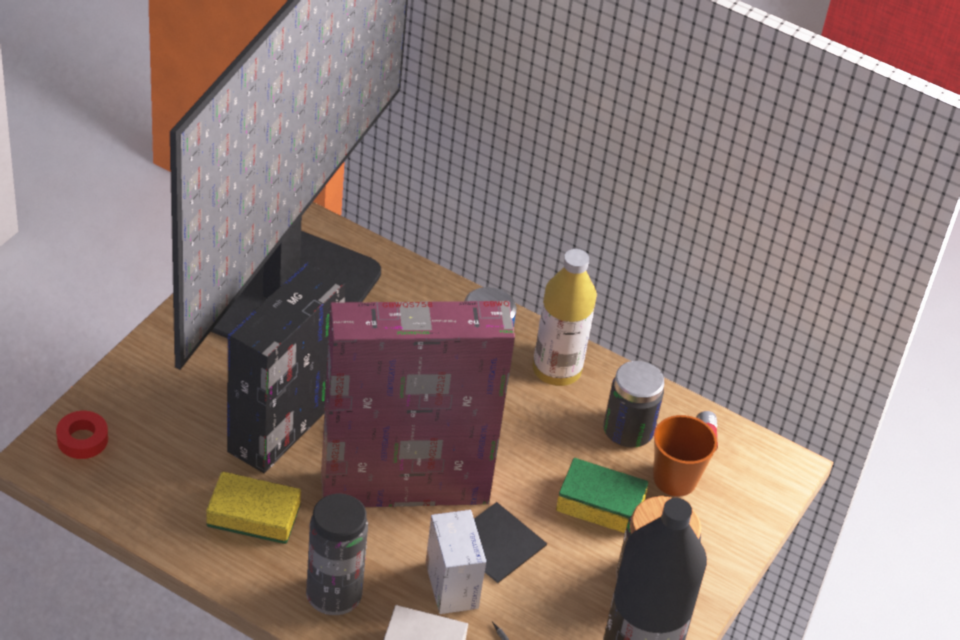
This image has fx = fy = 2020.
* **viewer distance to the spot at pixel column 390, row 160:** 2.91 meters
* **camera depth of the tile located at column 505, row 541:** 2.41 meters
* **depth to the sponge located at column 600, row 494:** 2.43 meters
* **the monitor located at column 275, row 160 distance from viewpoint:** 2.40 meters
